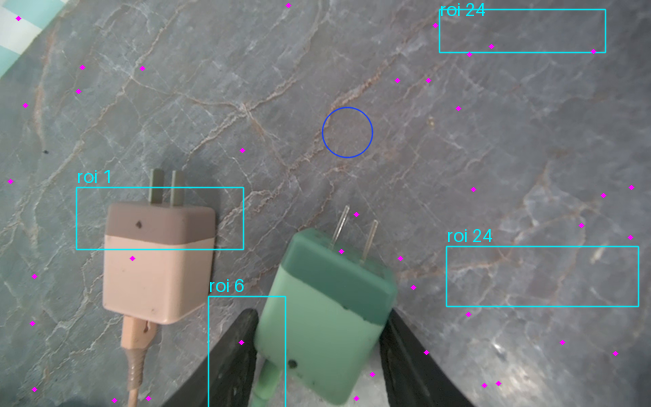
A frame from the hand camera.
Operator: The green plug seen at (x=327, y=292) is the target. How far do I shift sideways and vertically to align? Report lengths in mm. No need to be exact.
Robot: 4mm to the right, 25mm up
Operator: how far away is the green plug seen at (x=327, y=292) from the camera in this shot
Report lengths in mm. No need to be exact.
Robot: 77mm
